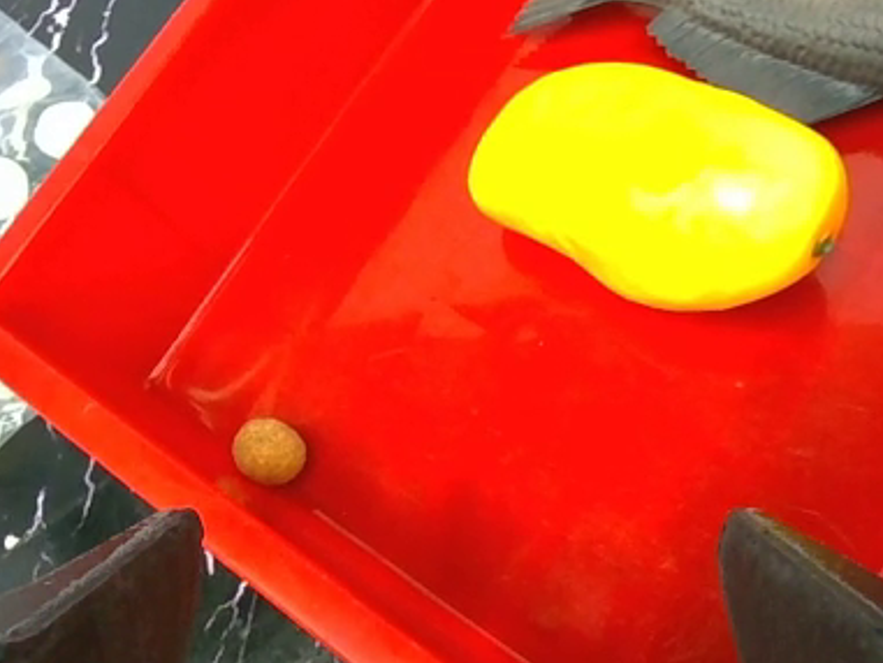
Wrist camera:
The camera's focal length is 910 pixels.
Q1. left or right of the gripper, the small brown ball?
a. right
b. left
A1. b

Q2. What advance is still needed to bring the fingertips level with the small brown ball?
a. 10.2 centimeters
b. 19.0 centimeters
c. 35.3 centimeters
A2. a

